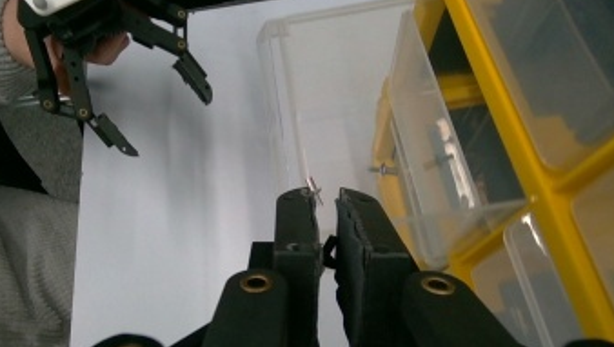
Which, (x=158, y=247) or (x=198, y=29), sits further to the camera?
(x=198, y=29)

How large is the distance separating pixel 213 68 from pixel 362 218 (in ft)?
1.332

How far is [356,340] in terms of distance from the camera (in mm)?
80

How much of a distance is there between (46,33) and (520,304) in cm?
33.0

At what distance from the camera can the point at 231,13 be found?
494 mm

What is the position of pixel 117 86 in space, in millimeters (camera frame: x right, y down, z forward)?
(-219, -100, 446)

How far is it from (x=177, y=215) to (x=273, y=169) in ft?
0.341

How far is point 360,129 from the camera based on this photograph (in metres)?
0.403

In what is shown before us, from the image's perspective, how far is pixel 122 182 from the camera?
1.280 ft

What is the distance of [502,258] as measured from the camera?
187mm

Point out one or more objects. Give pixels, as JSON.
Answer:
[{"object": "pulled-out clear drawer", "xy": [435, 191]}]

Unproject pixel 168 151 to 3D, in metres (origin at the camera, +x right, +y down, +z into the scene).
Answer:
(-0.146, -0.023, 0.407)

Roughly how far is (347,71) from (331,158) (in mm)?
153

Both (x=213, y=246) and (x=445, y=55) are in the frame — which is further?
(x=213, y=246)

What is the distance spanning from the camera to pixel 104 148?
40.9 cm

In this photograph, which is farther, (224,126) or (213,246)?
(224,126)

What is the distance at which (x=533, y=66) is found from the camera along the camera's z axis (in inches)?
6.01

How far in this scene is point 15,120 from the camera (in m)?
1.254
